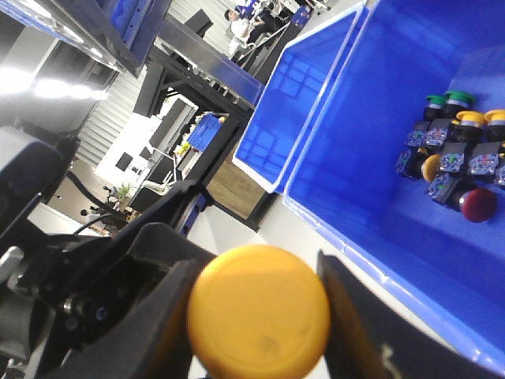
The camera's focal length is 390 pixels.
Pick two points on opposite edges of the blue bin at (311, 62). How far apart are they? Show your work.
Physical size ≈ 32.6 cm
Edge pixels: (254, 179), (332, 18)
Apparent size = √((332 − 254)² + (179 − 18)²) = 179 px
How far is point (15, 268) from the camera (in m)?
0.187
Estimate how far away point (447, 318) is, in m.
0.234
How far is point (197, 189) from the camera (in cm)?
22.2
